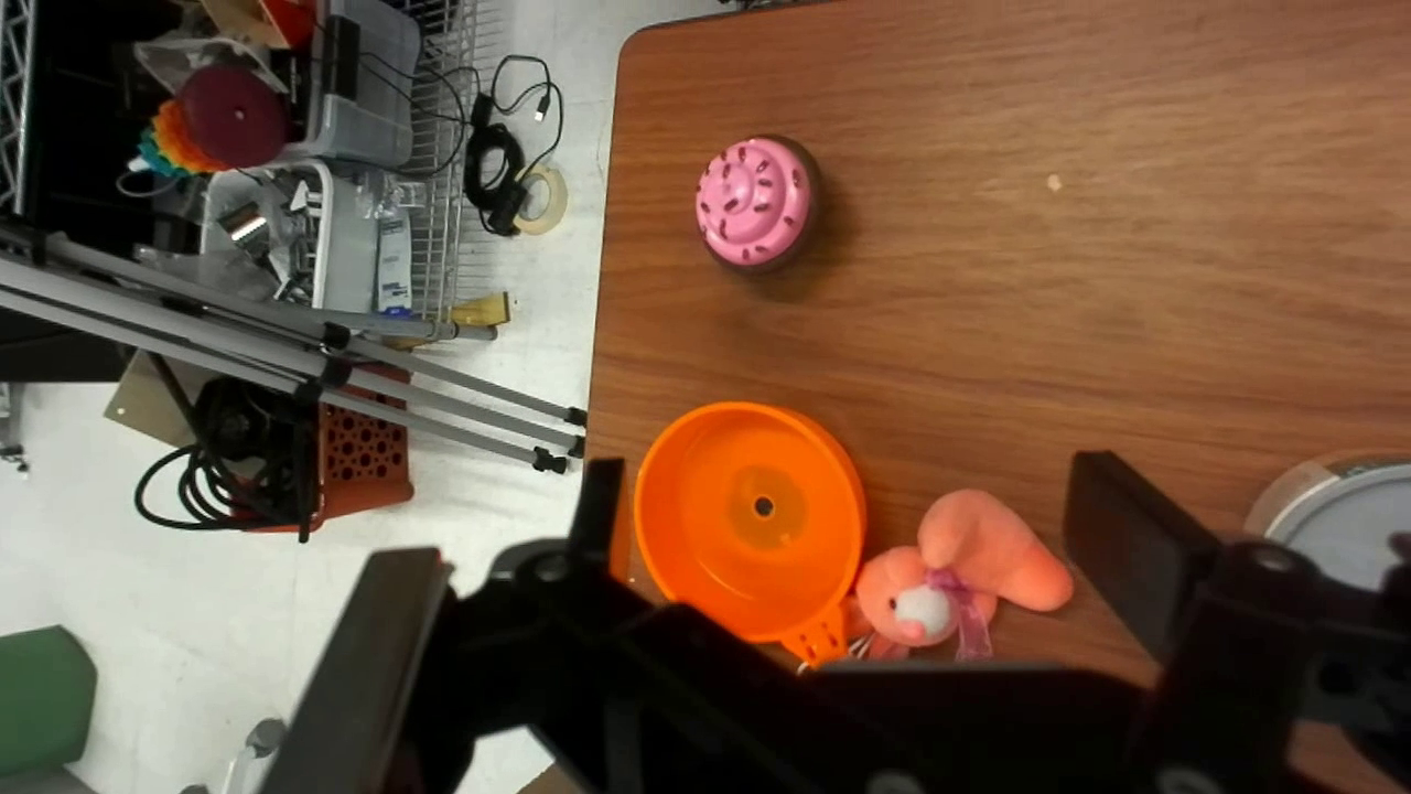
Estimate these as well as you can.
If this photo were placed immediately to the right of another photo, would the coral plush animal at pixel (986, 553) be closer to the join than to this photo's outer edge?
A) no
B) yes
A
A caption banner slides in from one edge of the photo. From which edge, top or bottom, must it come to cover the coral plush animal at pixel (986, 553) before the pink-topped toy cupcake at pixel (756, 203)?
A) bottom
B) top
A
Counting objects from the left edge of the photo, would the coral plush animal at pixel (986, 553) be counted before the pink-topped toy cupcake at pixel (756, 203)?
A) no
B) yes
A
